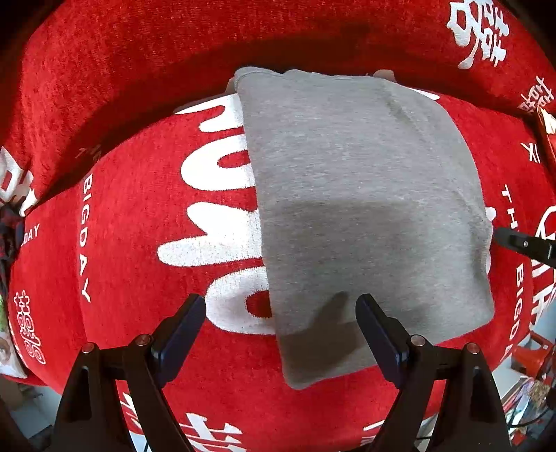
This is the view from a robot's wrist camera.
Give me the depth of point x=390, y=251. Roughly is fine.
Maybe 5 inches.
Which object has the greater depth, point x=424, y=250 or point x=355, y=407?
Point x=355, y=407 is deeper.
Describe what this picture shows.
A folded grey cloth lies on red fabric printed with white lettering, with black gripper fingers visible at the bottom of the view.
Say the depth of the grey folded garment at x=365, y=209. Roughly is fine.
It's roughly 5 inches from the lens.
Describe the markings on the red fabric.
White lettering and decorative designs
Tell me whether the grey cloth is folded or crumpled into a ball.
The grey cloth is folded.
